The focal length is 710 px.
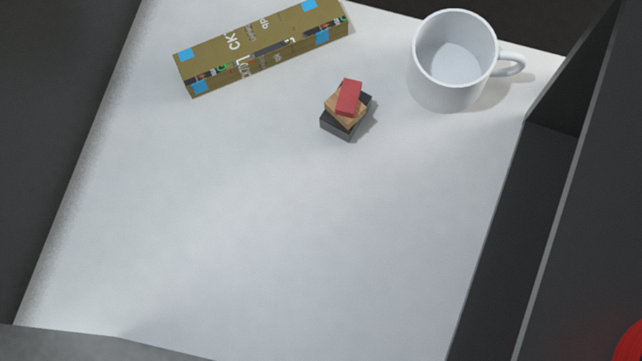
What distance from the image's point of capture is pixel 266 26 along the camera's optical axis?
796mm

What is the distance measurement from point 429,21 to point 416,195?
0.187 m

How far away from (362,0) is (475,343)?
0.791 metres

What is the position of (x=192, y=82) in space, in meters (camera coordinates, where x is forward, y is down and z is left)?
(0.782, -0.108, 0.141)

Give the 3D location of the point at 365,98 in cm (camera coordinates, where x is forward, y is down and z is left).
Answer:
(77.6, -9.0, -4.9)

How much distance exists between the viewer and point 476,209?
774 millimetres

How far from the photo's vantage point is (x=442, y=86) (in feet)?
2.388

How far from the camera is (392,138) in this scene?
79.7 cm

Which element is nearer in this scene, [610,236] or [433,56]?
[610,236]

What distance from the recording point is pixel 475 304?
0.734 metres

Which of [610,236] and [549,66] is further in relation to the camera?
[549,66]

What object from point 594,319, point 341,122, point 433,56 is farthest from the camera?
point 433,56

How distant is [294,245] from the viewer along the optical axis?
2.528ft

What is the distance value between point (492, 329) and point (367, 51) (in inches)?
13.33

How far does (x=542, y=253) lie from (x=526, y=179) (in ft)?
0.265

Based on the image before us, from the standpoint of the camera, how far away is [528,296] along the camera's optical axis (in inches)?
28.89

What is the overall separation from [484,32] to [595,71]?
156mm

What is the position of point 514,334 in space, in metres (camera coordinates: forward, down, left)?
(0.725, 0.157, -0.197)

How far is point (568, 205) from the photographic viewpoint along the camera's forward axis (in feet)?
1.470

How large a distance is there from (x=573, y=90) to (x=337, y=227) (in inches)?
10.95

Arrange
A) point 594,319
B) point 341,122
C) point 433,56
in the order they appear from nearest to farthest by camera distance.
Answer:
point 594,319
point 341,122
point 433,56

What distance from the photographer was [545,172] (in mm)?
766
